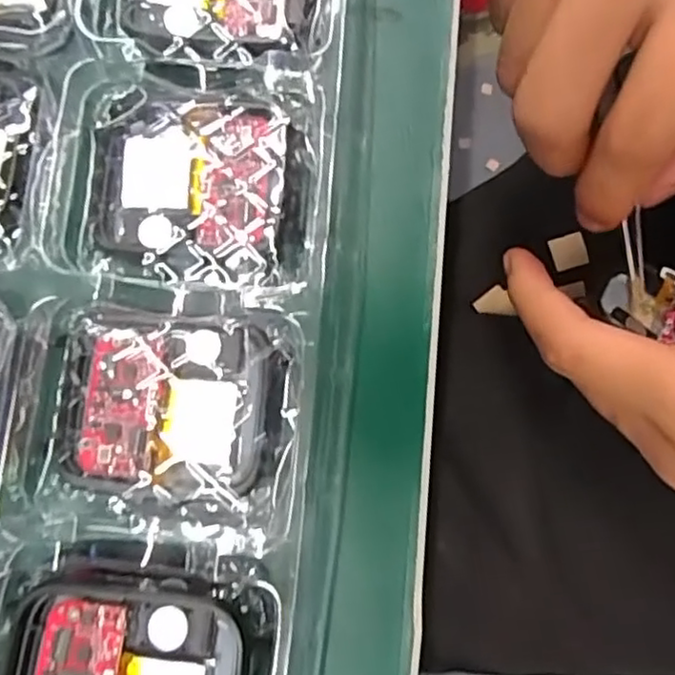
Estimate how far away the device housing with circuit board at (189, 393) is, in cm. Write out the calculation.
Opposite edges: (62, 402), (285, 402)
Physical size ≈ 4.6 cm
Size in the image = 285 - 62 = 223 px
Focal length ≈ 660 px
Depth = focal length × physical size / size in the image = 660 × 4.6 / 223 = 13.6 cm
